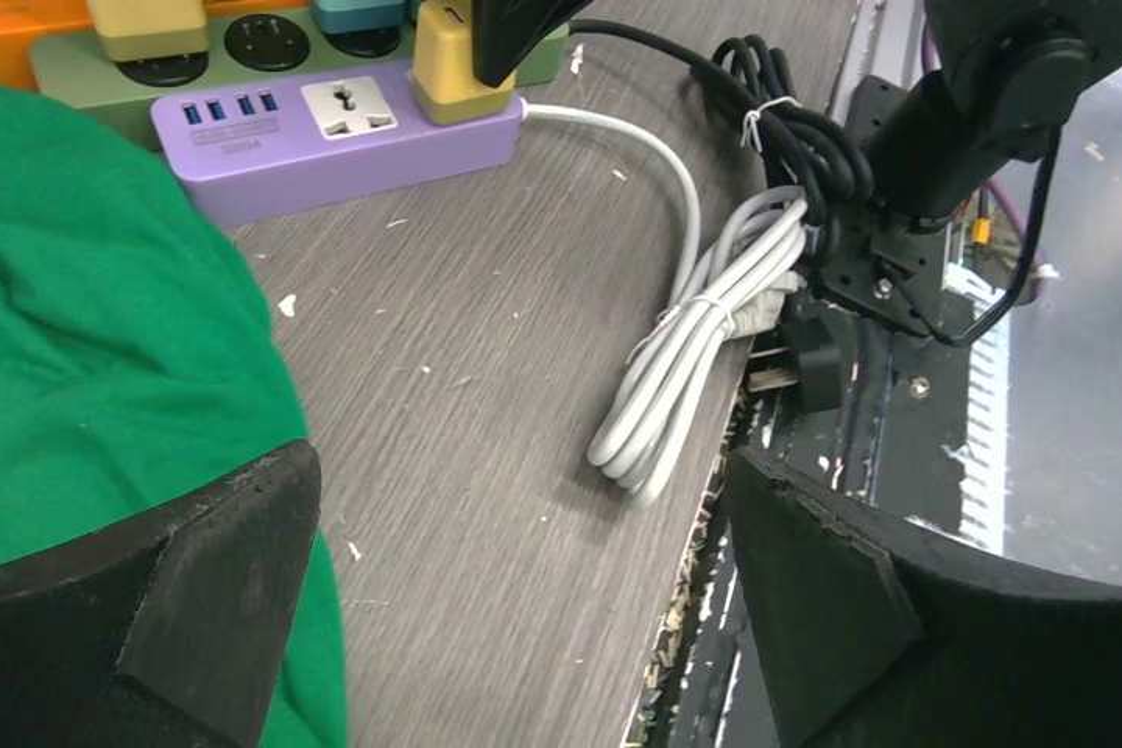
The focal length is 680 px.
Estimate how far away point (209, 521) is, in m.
0.098
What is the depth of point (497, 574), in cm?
24.8
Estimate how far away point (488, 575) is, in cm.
24.7
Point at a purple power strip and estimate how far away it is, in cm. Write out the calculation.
Location: (292, 144)
Edges: (330, 71), (350, 197)
Size in pixels = sqrt((350 - 330)^2 + (197 - 71)^2) = 128 px
True size ≈ 5.7 cm
Distance from the camera = focal length * true size / size in pixels = 680 * 5.7 / 128 = 30.3 cm
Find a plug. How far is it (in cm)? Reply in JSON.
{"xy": [452, 97], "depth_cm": 28.7}
